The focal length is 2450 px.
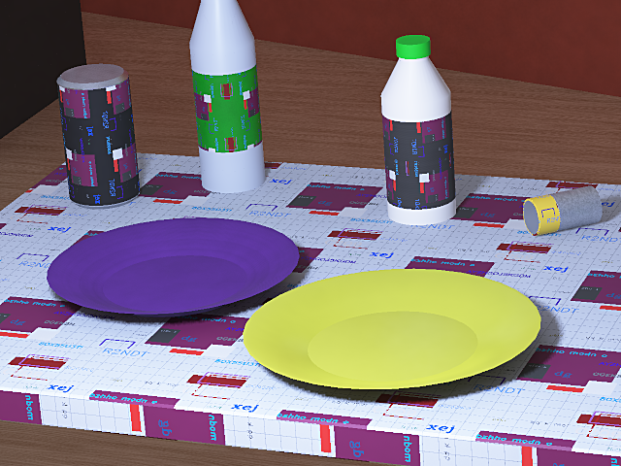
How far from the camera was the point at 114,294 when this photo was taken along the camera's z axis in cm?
205.5

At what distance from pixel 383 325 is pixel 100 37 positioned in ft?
12.824

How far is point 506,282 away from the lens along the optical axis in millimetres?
2034

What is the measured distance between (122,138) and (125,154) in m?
0.017

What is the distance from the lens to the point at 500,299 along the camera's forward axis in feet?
6.429

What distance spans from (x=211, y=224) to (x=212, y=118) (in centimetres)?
14.1

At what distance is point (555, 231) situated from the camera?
83.68 inches

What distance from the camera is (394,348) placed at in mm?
1915

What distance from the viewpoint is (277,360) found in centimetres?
188.0

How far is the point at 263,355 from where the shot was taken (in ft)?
6.179

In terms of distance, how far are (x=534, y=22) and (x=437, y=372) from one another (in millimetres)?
3392

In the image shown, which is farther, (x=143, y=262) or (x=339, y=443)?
(x=143, y=262)

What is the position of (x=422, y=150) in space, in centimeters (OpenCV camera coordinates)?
(9.8, -7.2, 214.2)

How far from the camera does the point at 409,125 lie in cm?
213.4

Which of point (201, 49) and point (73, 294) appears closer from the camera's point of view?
point (73, 294)

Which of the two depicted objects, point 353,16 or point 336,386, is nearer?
point 336,386

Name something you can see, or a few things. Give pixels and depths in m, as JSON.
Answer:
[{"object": "can", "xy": [98, 136], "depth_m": 2.230}]

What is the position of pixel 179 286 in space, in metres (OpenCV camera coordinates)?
(-0.110, 0.045, 2.061)
